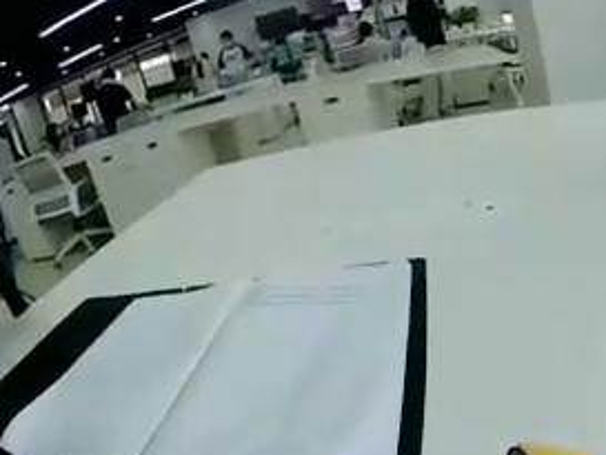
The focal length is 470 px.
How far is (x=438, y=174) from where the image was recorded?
757 mm

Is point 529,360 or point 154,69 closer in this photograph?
point 529,360

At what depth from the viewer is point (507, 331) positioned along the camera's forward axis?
1.168ft

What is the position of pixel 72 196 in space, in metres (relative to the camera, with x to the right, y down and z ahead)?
(-1.608, -0.234, 3.005)

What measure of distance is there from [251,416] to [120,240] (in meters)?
0.66

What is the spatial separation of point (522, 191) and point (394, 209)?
18.8cm

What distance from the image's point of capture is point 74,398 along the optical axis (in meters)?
0.41

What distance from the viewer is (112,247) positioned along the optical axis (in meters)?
0.87

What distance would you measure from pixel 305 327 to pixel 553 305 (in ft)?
0.75

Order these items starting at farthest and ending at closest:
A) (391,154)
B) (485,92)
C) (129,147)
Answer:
(485,92) → (129,147) → (391,154)

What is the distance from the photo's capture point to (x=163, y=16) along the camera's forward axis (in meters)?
5.56

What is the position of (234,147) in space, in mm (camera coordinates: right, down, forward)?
(-514, -612, 3512)

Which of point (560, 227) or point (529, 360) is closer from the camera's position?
point (529, 360)

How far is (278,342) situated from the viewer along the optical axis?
1.349ft

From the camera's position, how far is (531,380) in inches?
11.75

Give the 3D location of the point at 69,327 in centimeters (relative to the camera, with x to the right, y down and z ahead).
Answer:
(-31.7, 13.7, 57.5)

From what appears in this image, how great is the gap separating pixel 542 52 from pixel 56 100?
5341 mm

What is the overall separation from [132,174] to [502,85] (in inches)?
148.29

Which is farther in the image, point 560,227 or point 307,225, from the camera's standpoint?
point 307,225

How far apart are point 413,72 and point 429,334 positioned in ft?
7.51

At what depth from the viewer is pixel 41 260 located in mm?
3227

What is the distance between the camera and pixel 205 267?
25.50 inches

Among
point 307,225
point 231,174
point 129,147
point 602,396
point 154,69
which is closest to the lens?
point 602,396
